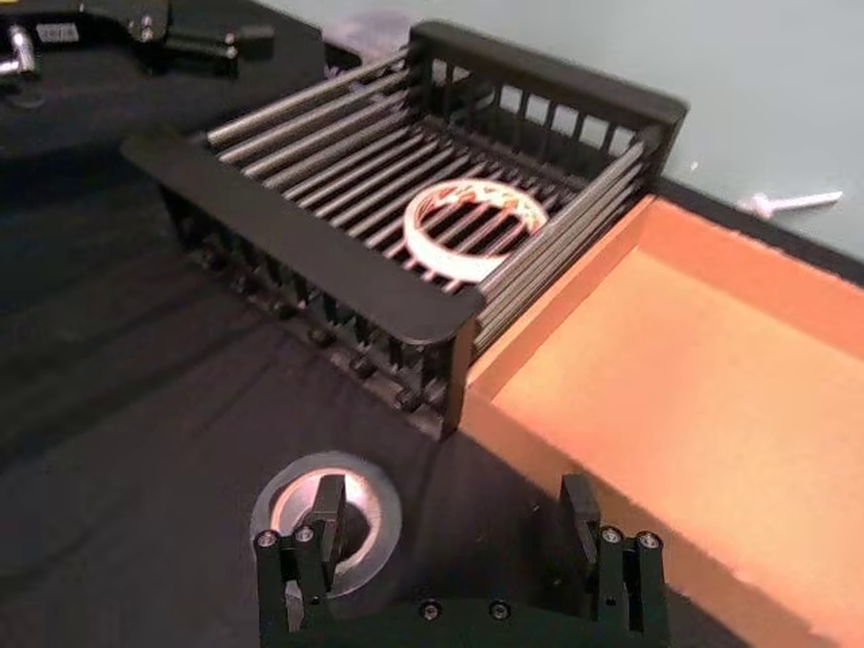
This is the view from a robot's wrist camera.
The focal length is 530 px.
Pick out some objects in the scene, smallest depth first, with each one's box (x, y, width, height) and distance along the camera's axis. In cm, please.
- gray tape roll: [250, 451, 152, 147]; 21.0 cm
- orange cardboard box: [462, 197, 402, 451]; 29.4 cm
- white tape roll: [404, 180, 144, 104]; 32.1 cm
- black metal dish rack: [124, 22, 563, 414]; 38.3 cm

